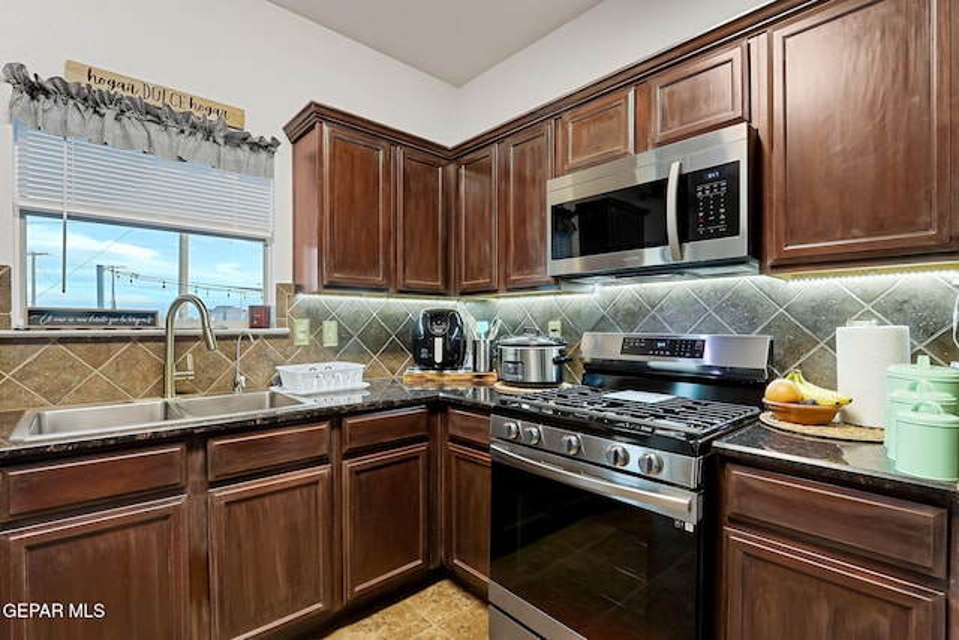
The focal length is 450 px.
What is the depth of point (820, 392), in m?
1.398
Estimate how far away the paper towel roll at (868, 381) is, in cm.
137.2
